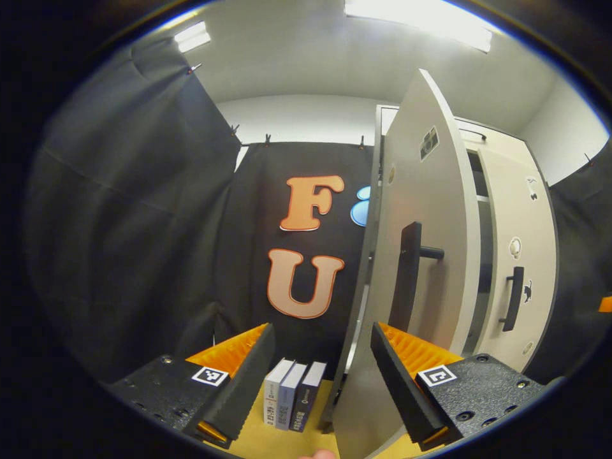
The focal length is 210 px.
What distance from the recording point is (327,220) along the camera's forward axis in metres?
0.886

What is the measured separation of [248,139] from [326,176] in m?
0.720

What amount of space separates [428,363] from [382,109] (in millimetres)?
662

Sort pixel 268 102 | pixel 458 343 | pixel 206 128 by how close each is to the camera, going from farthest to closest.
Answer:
pixel 268 102
pixel 206 128
pixel 458 343

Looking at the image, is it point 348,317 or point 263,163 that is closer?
point 348,317

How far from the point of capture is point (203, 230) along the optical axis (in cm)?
79.7

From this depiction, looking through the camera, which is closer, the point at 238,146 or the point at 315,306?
the point at 315,306

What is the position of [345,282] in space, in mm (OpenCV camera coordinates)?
(157, 244, 793)

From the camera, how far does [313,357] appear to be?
75.2cm

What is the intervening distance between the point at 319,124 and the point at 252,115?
2.112 feet

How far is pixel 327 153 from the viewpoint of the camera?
1.021 metres

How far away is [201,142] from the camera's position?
719 millimetres

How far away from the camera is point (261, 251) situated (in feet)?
2.989

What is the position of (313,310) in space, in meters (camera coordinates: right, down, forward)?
(0.027, 0.383, 0.786)

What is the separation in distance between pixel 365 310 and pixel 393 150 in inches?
13.76

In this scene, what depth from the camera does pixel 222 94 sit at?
152.0cm

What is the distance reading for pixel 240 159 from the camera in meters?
1.106

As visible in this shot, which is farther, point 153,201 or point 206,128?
point 206,128

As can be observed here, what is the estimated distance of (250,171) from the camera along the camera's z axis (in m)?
1.062

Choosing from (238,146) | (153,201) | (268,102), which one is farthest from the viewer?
(268,102)

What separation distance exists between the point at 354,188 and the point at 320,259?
40.1 cm

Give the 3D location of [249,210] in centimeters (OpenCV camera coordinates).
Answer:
(-27.9, -10.5, 97.6)

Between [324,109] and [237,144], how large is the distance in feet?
2.483
